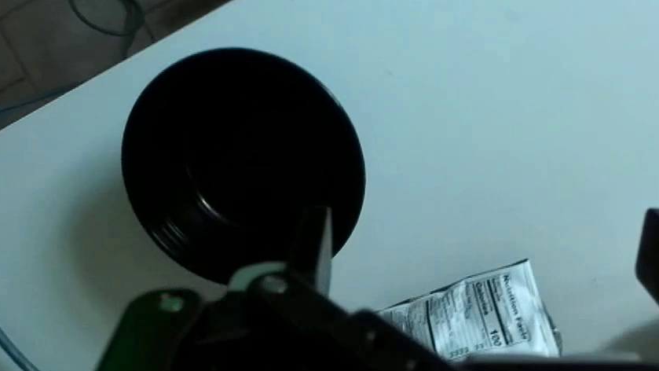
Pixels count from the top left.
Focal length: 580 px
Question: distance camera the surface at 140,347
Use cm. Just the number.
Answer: 9.9

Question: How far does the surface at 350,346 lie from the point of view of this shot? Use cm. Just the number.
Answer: 9.0

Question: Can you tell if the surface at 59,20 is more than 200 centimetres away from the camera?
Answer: no

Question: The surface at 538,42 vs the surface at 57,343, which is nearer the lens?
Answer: surface at 538,42

